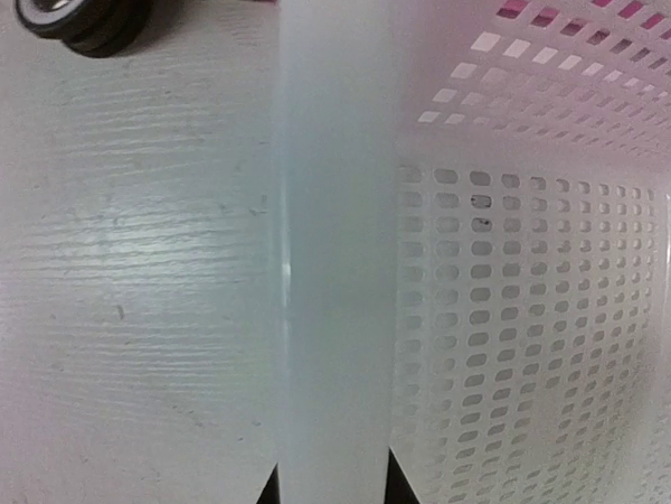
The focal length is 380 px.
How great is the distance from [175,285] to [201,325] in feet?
0.072

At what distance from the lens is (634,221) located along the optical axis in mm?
175

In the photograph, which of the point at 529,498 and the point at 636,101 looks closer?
the point at 636,101

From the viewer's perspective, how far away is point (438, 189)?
0.167 metres

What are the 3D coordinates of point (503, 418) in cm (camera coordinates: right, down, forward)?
(8.9, 8.8, 17.9)

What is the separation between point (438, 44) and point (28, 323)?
230 millimetres

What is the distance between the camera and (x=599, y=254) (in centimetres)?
17.5

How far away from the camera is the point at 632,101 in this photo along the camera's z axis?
117 mm

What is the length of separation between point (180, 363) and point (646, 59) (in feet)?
0.754

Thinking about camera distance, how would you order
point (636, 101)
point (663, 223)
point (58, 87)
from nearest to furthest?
point (636, 101) → point (58, 87) → point (663, 223)

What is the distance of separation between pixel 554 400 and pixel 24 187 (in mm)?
310

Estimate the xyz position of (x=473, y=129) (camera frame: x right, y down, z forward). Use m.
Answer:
(0.063, -0.055, 0.161)

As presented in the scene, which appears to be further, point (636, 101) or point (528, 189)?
point (528, 189)

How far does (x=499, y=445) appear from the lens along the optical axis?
0.589 feet

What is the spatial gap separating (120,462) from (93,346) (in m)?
0.068

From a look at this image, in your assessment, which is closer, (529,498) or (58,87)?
(58,87)

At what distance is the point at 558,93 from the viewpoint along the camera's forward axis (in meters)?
0.125

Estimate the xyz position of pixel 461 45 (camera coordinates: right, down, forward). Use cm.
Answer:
(4.0, -6.6, 10.6)

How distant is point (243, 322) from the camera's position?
16.7 centimetres

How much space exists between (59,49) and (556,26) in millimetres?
230

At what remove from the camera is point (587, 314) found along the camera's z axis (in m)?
0.178

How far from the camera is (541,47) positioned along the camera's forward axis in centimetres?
10.2

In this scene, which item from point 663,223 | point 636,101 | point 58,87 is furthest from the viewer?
point 663,223
